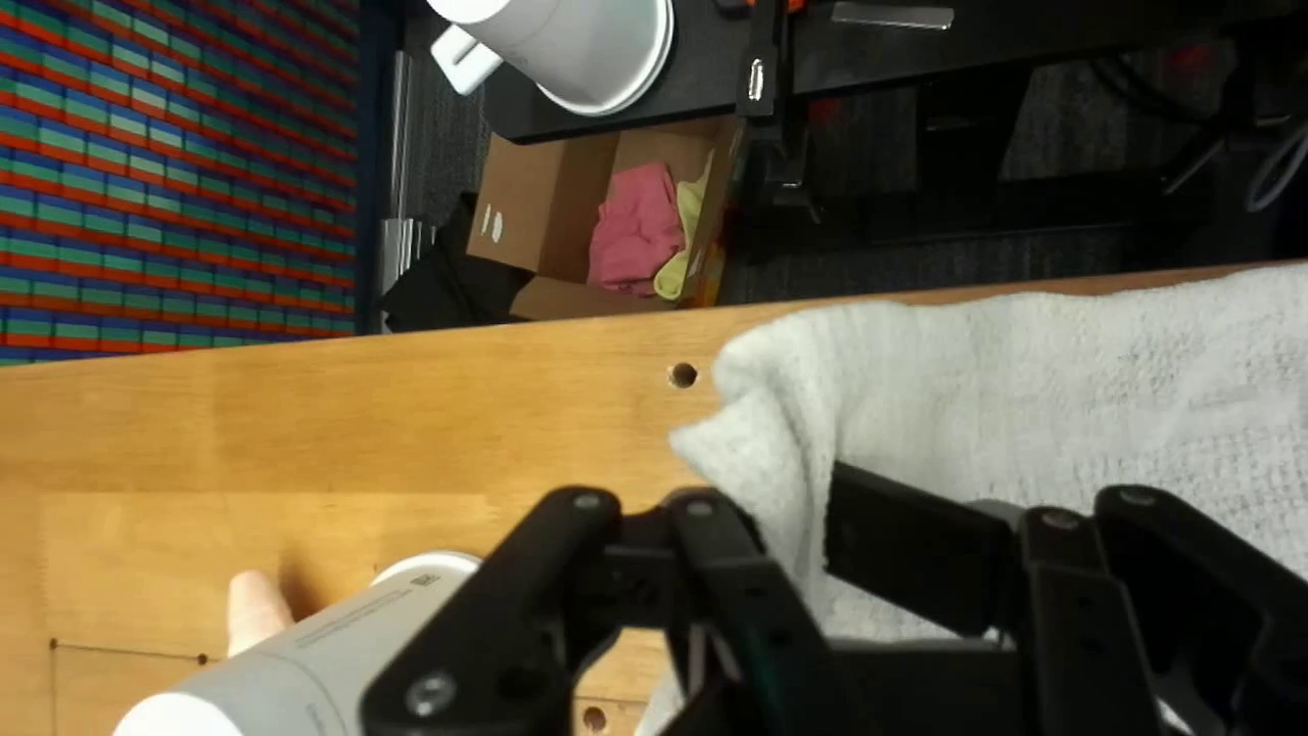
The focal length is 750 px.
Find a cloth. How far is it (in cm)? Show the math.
Pixel: (638, 238)
Edge pixels: (624, 292), (658, 162)
Size in the image = √((658 − 624)² + (292 − 162)²) = 134 px
Actual size ≈ 20.9 cm
Distance from the camera = focal length × actual size / size in the image = 750 × 20.9 / 134 = 117.0 cm
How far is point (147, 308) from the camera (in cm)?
96.6
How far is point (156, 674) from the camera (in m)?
0.362
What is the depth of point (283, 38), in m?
1.164
